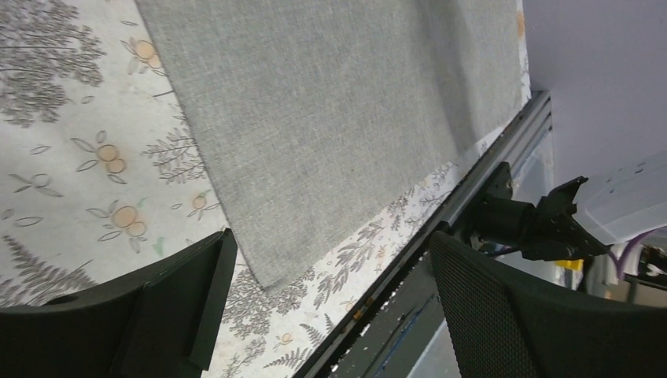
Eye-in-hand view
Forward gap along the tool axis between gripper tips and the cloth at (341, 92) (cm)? 16.8 centimeters
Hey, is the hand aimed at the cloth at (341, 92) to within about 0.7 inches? no
